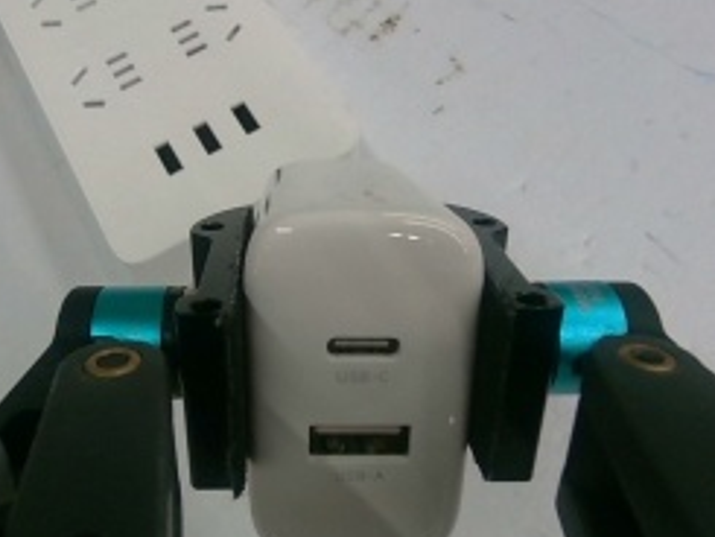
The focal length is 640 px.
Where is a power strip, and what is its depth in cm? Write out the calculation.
Location: (185, 97)
Edges: (45, 108), (261, 0)
Apparent size = sqrt((261 - 45)^2 + (108 - 0)^2) = 241 px
Physical size: about 8.4 cm
Distance from the camera = focal length * physical size / apparent size = 640 * 8.4 / 241 = 22.3 cm
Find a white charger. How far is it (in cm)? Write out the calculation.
Location: (363, 261)
Edges: (252, 357), (471, 357)
Apparent size = 471 - 252 = 219 px
Physical size: about 3.2 cm
Distance from the camera = focal length * physical size / apparent size = 640 * 3.2 / 219 = 9.4 cm
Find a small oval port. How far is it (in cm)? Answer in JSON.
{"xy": [345, 345], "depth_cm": 9.0}
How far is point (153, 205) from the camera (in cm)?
19.6
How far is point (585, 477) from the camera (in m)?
0.076
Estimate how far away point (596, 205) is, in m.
0.215
